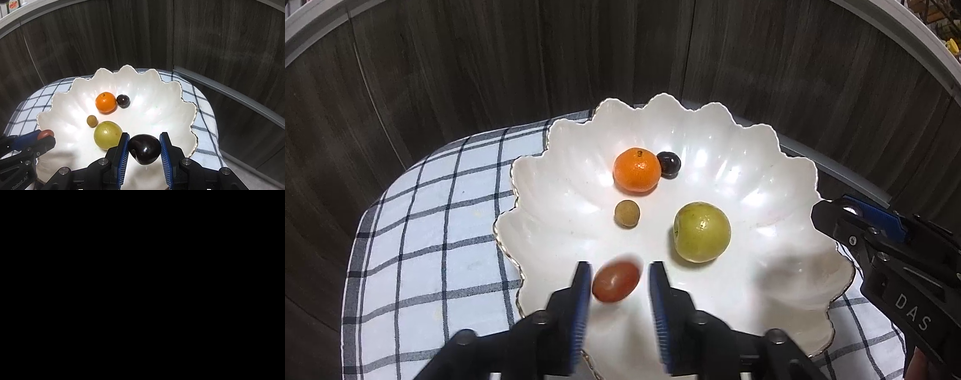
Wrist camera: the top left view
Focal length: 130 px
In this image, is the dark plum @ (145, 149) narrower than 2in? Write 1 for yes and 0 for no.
1
